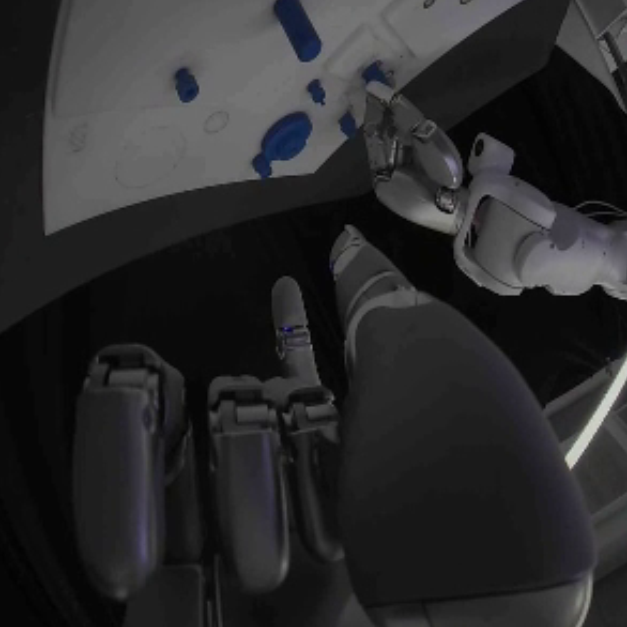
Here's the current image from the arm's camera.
In this photo, does pixel (193, 54) lie less than 3 in from the point the shot was taken from?
[A] No [B] Yes
=> A
Quick one: depth of pixel (544, 163)?
[A] 35.0 in [B] 65.7 in [C] 231.5 in [D] 123.3 in
=> A
distance from pixel (557, 418) to pixel (604, 484)?
[A] 27.6 in [B] 13.6 in
=> A
